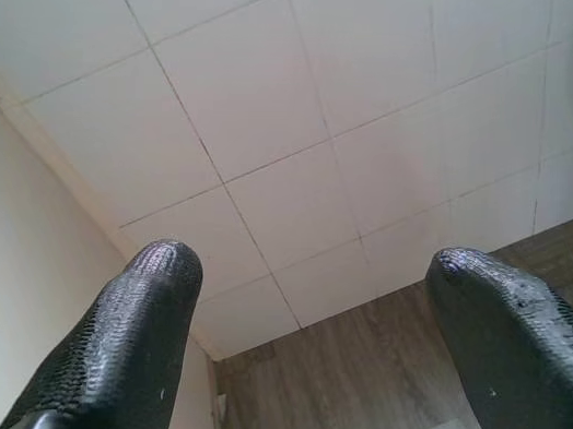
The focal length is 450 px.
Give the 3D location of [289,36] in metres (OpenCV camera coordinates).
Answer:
(0.003, -0.249, 0.621)

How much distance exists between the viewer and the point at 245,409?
933mm

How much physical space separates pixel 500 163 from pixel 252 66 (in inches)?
20.93

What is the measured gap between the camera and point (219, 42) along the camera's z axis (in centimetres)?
60.6

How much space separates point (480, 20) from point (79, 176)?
0.66 metres

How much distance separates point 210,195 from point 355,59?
323 millimetres

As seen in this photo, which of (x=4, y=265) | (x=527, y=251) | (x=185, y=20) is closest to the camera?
(x=4, y=265)

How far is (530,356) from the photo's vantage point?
65 millimetres

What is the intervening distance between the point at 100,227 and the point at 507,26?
2.409 feet

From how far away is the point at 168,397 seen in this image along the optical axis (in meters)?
0.08

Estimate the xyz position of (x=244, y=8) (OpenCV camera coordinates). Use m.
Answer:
(-0.056, -0.273, 0.586)

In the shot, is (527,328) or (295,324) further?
(295,324)

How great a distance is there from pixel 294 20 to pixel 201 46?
0.434 ft

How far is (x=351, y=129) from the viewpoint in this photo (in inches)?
29.23

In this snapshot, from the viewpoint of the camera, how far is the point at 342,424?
33.60 inches

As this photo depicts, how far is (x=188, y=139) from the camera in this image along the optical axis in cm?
68.7

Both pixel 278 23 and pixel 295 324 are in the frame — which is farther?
pixel 295 324

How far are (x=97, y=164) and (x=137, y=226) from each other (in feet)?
0.44

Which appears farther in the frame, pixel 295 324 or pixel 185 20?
pixel 295 324

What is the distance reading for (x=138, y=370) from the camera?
2.49 inches

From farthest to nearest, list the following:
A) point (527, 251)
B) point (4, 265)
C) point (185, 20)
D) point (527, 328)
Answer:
point (527, 251)
point (185, 20)
point (4, 265)
point (527, 328)

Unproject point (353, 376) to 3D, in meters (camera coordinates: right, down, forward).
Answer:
(0.137, 0.332, 0.912)

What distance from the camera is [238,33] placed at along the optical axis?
604 mm
